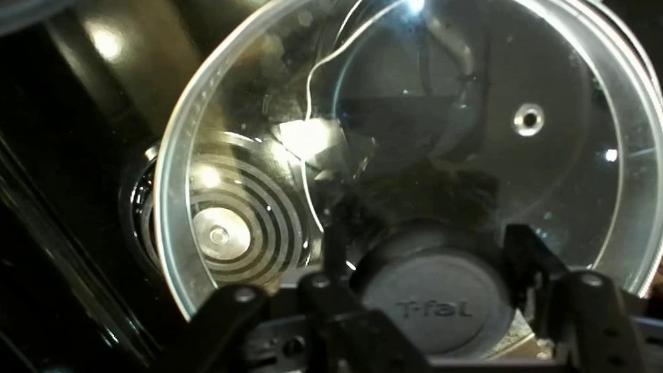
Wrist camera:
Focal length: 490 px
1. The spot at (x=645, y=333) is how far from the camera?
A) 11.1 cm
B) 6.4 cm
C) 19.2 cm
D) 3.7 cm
A) 11.1 cm
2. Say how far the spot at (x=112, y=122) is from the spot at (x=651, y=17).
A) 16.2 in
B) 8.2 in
A) 16.2 in
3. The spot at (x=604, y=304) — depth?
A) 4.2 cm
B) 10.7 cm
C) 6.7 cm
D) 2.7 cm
B) 10.7 cm
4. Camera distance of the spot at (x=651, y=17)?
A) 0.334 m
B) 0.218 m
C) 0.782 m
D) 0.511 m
A) 0.334 m
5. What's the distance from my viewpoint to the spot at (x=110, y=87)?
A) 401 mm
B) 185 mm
A) 401 mm
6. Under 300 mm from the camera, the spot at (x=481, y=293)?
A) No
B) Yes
B) Yes
